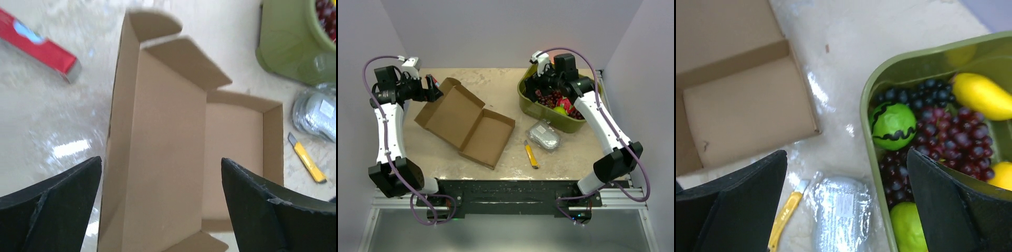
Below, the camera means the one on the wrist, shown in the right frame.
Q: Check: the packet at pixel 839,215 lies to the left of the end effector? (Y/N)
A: Y
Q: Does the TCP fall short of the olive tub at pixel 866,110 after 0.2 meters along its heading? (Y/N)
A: N
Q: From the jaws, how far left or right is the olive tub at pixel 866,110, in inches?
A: 0.9 inches right
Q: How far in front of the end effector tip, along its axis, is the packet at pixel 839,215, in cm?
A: approx. 3.0 centimeters
